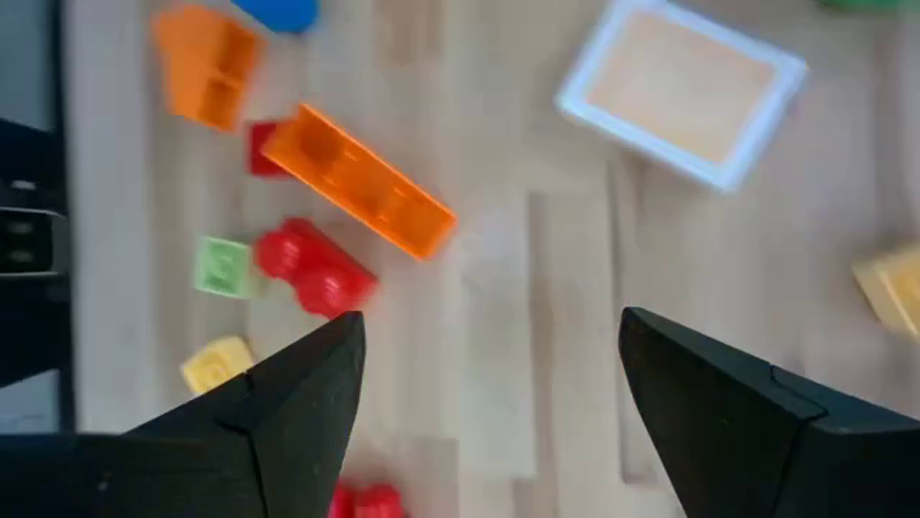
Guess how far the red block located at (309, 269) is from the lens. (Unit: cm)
24.8 centimeters
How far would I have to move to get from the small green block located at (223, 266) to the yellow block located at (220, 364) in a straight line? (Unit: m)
0.058 meters
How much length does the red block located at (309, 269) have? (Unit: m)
0.062 meters
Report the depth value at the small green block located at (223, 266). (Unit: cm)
27.5 centimeters
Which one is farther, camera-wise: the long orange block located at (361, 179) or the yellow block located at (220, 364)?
the yellow block
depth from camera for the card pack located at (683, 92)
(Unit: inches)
8.6 inches
